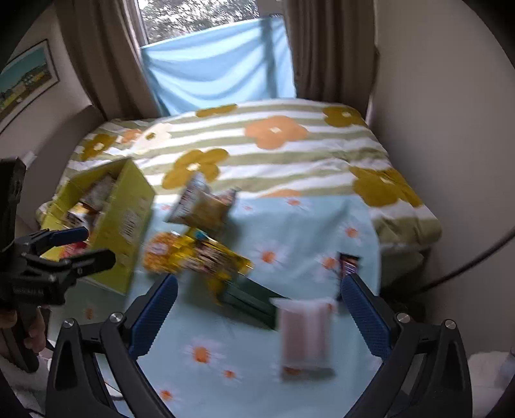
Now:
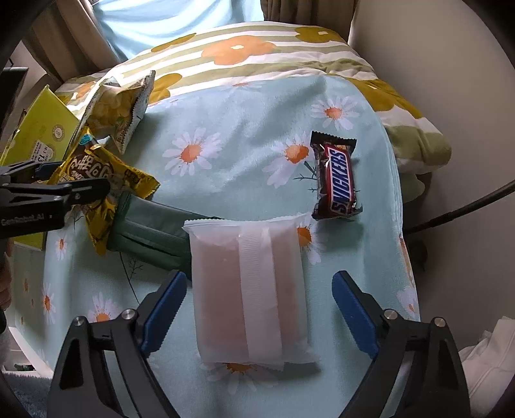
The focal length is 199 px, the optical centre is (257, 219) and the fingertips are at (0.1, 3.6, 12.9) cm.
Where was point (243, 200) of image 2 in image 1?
[300, 288]
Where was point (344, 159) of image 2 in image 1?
[353, 269]
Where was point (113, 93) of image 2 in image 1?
[211, 203]
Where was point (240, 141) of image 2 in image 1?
[297, 253]
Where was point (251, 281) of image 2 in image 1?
[309, 329]
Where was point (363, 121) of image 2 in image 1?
[368, 241]
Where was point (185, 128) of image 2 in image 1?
[262, 237]
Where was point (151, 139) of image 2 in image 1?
[237, 239]
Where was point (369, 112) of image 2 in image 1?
[372, 235]
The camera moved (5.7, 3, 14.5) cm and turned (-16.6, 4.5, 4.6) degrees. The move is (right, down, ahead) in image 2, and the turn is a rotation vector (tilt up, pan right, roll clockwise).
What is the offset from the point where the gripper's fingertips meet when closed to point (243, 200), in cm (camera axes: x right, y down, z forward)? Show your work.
Match in image 1: (300, 288)
Lens distortion: too large to triangulate
Estimated depth ≈ 15.1 cm
Right of the camera = (x − centre x) × depth ÷ focal length = (243 − 257) × 15.1 ÷ 199 = -1.1 cm
Down from the camera = (y − centre y) × depth ÷ focal length = (200 − 219) × 15.1 ÷ 199 = -1.4 cm
Offset = (right, down, depth) − fingertips = (-1.1, -1.4, 15.1) − (0.1, 3.6, 12.9) = (-1.2, -5.0, 2.2) cm
Is that point where the fingertips would close? no
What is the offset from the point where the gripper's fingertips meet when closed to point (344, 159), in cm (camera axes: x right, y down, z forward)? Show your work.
Match in image 1: (353, 269)
Lens distortion: too large to triangulate
Estimated depth ≈ 13.8 cm
Right of the camera ≈ 6.7 cm
Down from the camera ≈ -4.6 cm
Offset = (right, down, depth) − fingertips = (6.7, -4.6, 13.8) − (0.1, 3.6, 12.9) = (6.6, -8.2, 0.9) cm
Is that point where the fingertips would close? no
